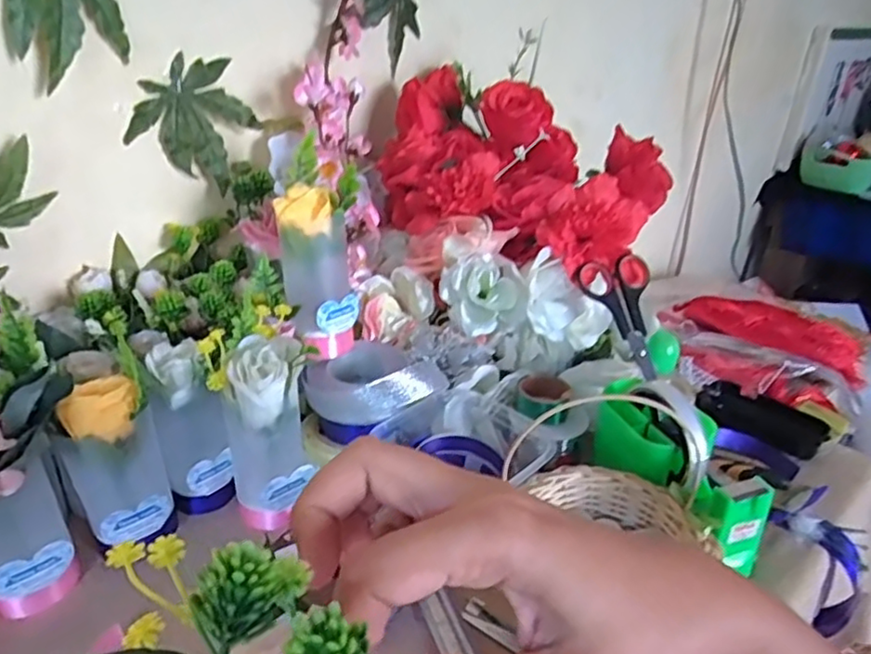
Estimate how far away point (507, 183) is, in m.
0.553
